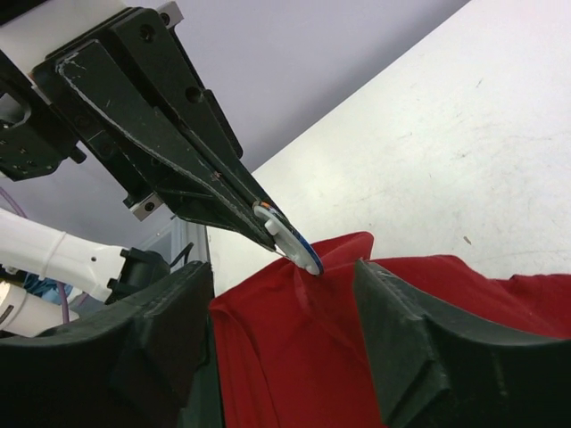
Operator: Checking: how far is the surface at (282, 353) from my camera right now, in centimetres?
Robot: 42.6 centimetres
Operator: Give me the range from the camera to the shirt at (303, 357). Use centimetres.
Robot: 40.8 centimetres
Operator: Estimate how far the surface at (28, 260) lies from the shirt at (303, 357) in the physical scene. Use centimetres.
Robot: 35.0 centimetres
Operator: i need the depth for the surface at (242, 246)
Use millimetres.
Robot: 602 millimetres
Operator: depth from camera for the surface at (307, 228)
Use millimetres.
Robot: 533 millimetres
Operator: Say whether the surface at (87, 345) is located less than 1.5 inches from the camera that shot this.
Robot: no
